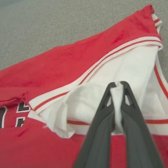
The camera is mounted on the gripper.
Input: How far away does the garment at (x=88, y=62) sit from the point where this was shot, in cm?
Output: 19
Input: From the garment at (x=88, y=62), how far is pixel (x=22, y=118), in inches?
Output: 4
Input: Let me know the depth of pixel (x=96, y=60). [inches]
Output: 7
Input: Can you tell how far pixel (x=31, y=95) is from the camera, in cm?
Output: 20
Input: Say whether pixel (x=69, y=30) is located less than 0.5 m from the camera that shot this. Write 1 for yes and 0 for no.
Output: 1
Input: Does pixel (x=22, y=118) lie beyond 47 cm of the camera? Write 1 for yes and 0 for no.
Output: 0
